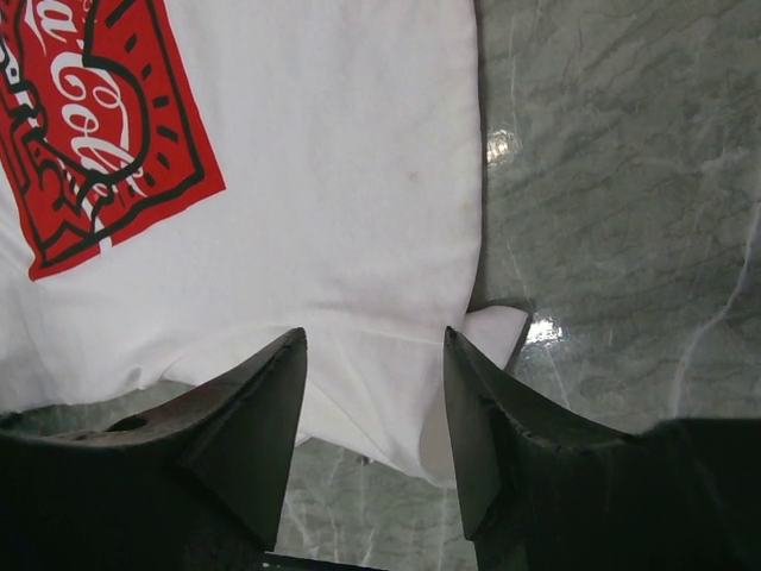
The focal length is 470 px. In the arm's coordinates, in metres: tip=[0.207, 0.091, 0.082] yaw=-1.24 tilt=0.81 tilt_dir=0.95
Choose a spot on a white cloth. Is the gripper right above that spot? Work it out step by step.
White cloth: at (334, 225)
Where the gripper would land: (465, 290)
Gap right in the image ≈ -0.072 m
Gap up in the image ≈ 0.025 m
Image right, in the arm's axes = (cos(yaw), sin(yaw)) = (cos(-1.24), sin(-1.24)) = (0.325, -0.946)
Image up, in the arm's axes = (-sin(yaw), cos(yaw)) = (0.946, 0.325)
Move = gap right × image right + gap up × image up = -0.072 × (0.325, -0.946) + 0.025 × (0.946, 0.325) = (0.000, 0.076) m
Goal = tip + move = (0.207, 0.091) + (0.000, 0.076) = (0.207, 0.167) m
Distance to move = √(0.000² + 0.076²) = 0.076 m
Lined up (within 0.02 m)? 0.076 ≥ 0.02, so no
